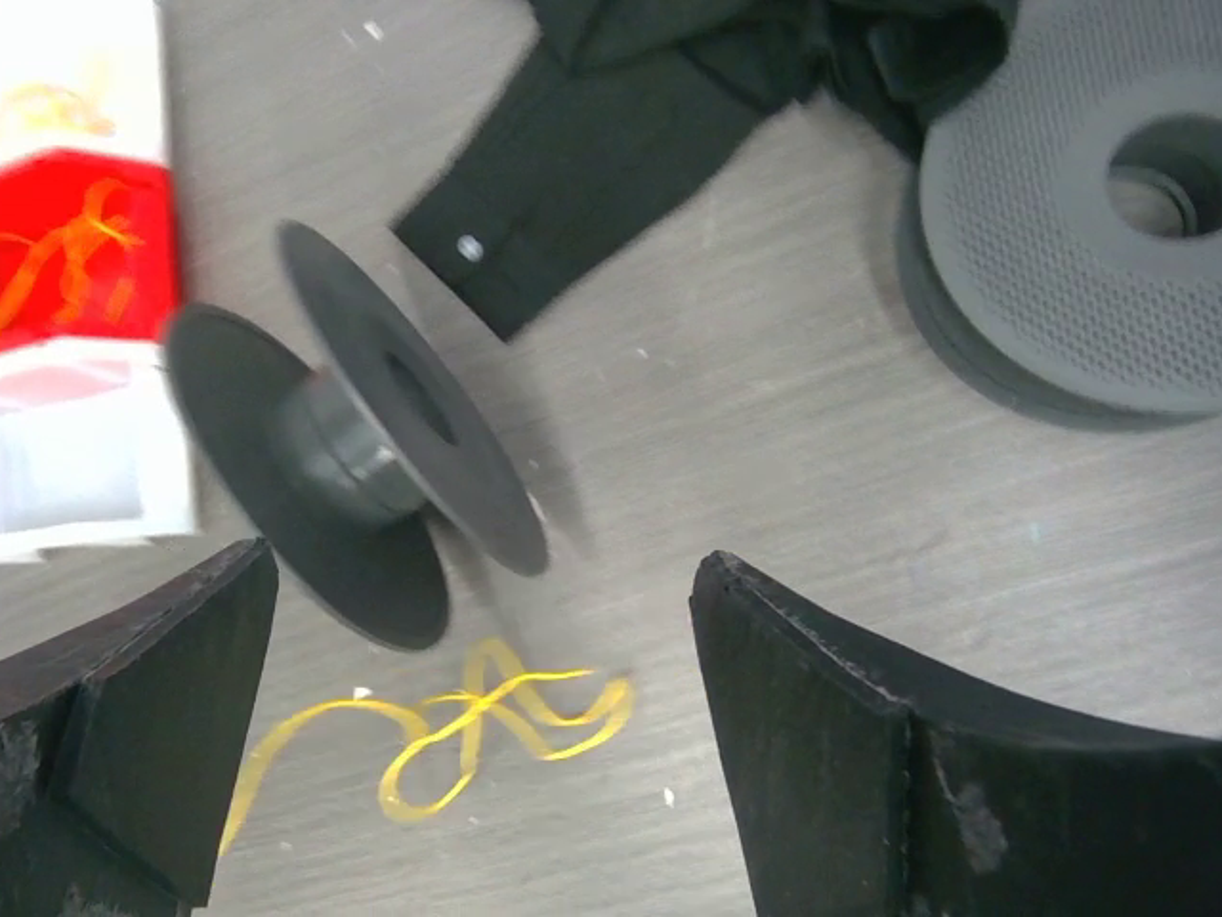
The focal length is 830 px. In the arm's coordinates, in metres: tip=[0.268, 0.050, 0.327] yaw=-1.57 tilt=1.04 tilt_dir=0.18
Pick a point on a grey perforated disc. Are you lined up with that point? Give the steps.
Grey perforated disc: at (1150, 94)
Where the gripper would land if lowered straight down: (660, 580)
Error right in the picture ≈ 0.219 m
Error up in the picture ≈ 0.203 m
Picture right, in the arm's axes = (cos(yaw), sin(yaw)) = (cos(-1.57), sin(-1.57)) = (0.001, -1.000)
Picture up, in the arm's axes = (-sin(yaw), cos(yaw)) = (1.000, 0.001)
Move = error right × picture right + error up × picture up = 0.219 × (0.001, -1.000) + 0.203 × (1.000, 0.001) = (0.203, -0.219) m
New position = tip + move = (0.268, 0.050) + (0.203, -0.219) = (0.471, -0.169) m
Distance to move = √(0.203² + (-0.219)²) = 0.299 m
Lined up (within 0.02 m)? 0.299 ≥ 0.02, so no
